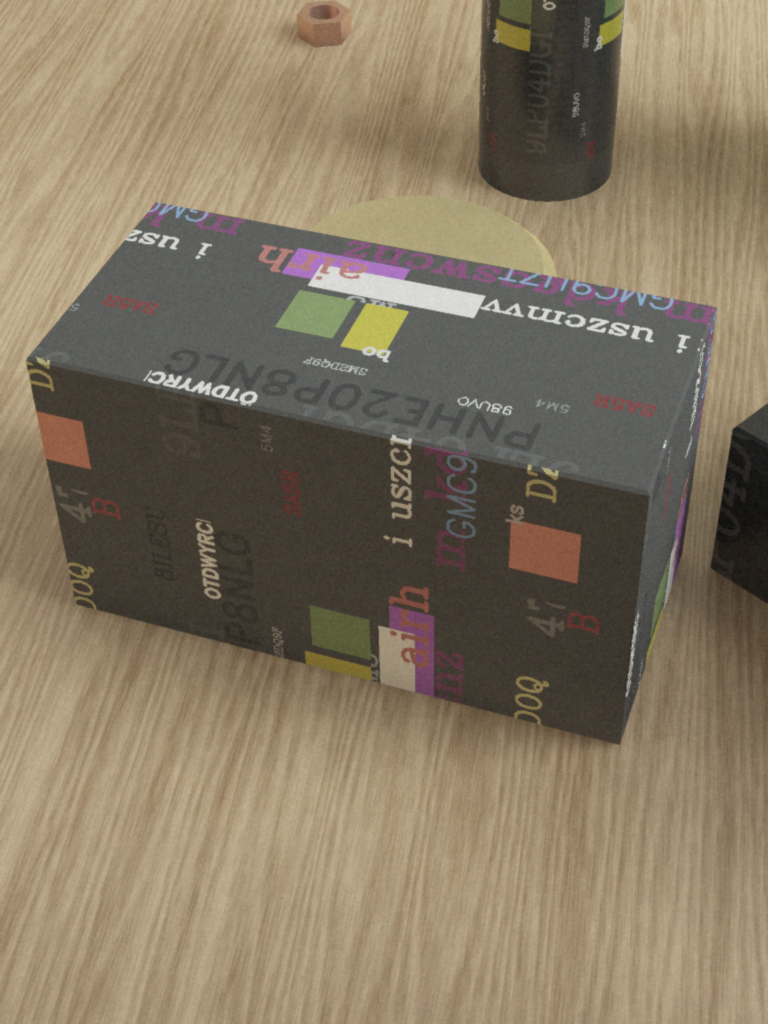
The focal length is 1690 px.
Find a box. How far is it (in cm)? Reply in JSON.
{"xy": [377, 460], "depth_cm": 37.9}
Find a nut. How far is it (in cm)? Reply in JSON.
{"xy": [324, 23], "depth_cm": 67.5}
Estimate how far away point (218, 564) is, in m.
0.422
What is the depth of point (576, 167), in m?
0.588
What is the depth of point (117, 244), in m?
0.580
